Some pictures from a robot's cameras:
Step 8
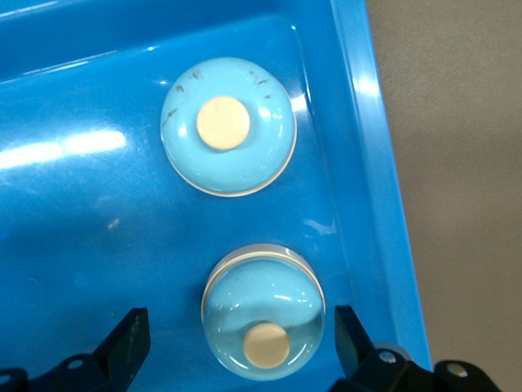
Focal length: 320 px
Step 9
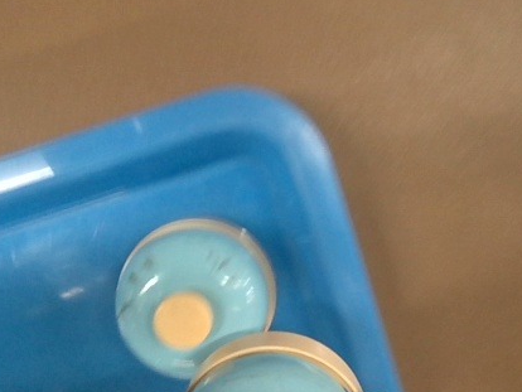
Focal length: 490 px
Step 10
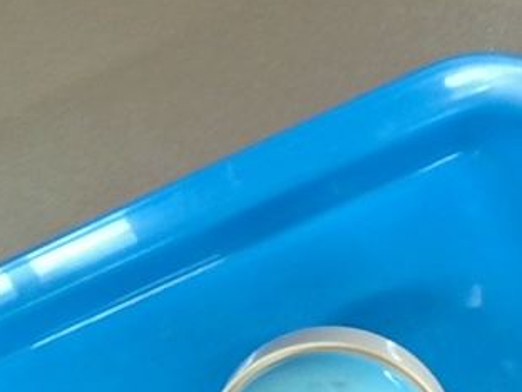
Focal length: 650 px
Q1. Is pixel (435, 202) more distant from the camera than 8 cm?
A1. Yes

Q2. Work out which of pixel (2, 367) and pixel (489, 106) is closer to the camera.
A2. Pixel (489, 106)

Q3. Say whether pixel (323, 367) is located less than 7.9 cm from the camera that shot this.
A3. No

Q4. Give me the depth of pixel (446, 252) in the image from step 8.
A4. About 17 cm

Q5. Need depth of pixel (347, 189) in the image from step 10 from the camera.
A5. About 18 cm

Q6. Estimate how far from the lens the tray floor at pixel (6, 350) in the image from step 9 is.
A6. About 21 cm

